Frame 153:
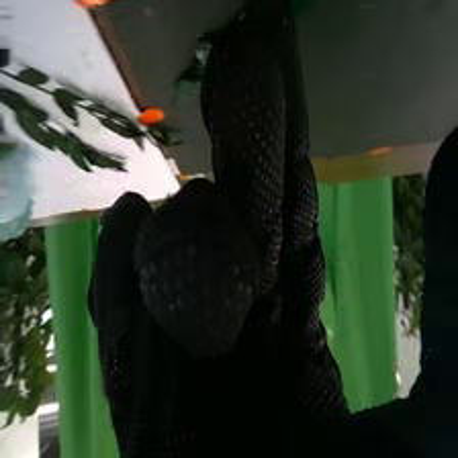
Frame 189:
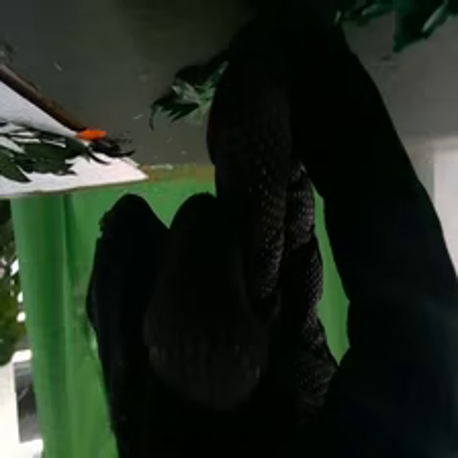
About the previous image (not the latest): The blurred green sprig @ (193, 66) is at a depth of 138 millimetres.
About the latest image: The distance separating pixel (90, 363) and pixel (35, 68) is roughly 1317 millimetres.
